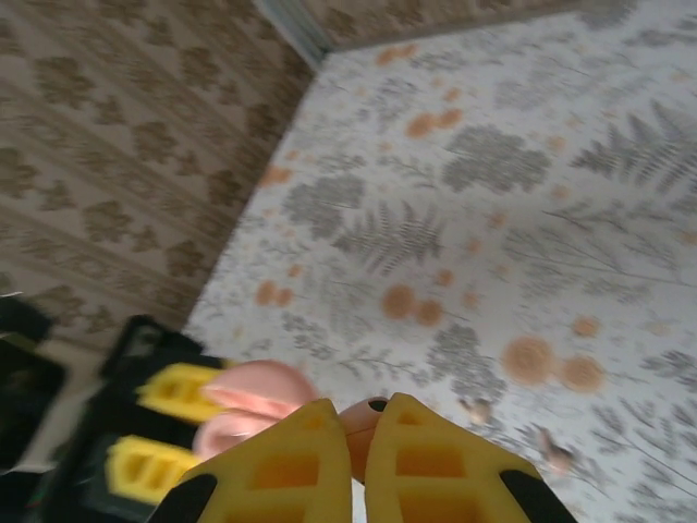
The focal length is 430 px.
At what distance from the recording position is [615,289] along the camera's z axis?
0.342m

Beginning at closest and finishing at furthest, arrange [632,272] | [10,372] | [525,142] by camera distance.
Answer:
[10,372] → [632,272] → [525,142]

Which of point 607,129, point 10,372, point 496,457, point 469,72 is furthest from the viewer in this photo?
point 469,72

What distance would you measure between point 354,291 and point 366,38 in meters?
0.489

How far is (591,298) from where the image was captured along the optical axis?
13.76 inches

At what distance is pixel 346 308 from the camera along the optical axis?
1.634 ft

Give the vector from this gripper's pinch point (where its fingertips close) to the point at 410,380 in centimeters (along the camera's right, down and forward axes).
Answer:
(5.6, 8.1, 32.2)

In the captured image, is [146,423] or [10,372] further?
[146,423]

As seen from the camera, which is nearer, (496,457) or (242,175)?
(496,457)

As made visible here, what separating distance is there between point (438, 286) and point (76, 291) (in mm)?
534

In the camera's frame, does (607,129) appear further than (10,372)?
Yes

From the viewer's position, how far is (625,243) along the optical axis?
1.154ft

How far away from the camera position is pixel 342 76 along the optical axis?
0.710 m

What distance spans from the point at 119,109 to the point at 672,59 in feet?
2.223

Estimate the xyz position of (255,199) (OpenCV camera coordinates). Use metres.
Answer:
(-0.161, -0.102, 0.710)

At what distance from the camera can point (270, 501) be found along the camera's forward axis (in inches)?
2.29

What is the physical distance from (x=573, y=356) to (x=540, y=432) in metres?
0.065

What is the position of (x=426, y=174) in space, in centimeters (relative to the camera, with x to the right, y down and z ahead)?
(9.0, -10.4, 51.1)

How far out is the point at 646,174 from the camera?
0.364m

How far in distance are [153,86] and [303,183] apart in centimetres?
27.2

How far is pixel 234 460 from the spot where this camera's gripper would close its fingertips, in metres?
0.033

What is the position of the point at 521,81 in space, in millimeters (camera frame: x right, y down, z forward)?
(195, -207, 485)

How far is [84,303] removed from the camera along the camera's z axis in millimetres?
638

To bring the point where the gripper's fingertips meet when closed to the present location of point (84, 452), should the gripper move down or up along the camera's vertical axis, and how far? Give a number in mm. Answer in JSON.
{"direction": "down", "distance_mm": 45}

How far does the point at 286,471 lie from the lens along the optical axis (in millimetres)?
73

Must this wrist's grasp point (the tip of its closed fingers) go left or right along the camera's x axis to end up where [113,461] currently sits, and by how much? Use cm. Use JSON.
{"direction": "left", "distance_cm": 9.5}
